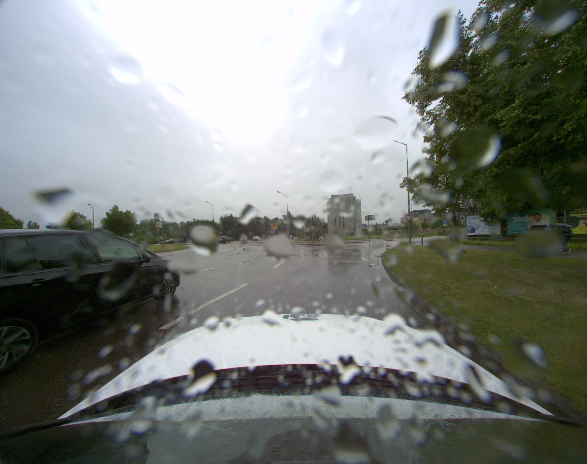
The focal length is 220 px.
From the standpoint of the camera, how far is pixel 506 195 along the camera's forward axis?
25.4 ft

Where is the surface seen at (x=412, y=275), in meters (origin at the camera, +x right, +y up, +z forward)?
(3.50, -1.36, 6.72)

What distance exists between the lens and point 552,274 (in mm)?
7214

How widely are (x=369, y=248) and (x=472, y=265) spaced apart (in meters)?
26.3

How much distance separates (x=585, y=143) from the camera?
4480 mm

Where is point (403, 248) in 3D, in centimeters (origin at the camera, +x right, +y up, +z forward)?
(898, -146, 1870)

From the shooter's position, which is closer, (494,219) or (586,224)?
(586,224)

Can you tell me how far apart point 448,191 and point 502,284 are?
8242mm

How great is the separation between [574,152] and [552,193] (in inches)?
262

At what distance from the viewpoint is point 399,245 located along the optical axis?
21460 millimetres

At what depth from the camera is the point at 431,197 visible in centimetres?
1531

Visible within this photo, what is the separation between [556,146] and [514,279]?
12.2ft

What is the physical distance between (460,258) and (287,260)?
9.08 m

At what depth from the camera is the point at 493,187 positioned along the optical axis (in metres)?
9.30

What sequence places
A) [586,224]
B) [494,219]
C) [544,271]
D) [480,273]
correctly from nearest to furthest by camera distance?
[480,273] < [544,271] < [586,224] < [494,219]

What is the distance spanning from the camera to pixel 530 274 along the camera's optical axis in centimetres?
716

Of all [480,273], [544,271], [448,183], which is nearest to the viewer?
[480,273]

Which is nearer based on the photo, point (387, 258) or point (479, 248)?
point (387, 258)

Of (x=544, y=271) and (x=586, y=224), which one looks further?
(x=586, y=224)

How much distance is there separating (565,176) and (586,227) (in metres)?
20.0

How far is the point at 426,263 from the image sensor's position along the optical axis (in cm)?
962

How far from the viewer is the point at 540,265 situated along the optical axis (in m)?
9.09

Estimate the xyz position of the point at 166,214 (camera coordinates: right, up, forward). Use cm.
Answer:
(-1165, 144, 1955)
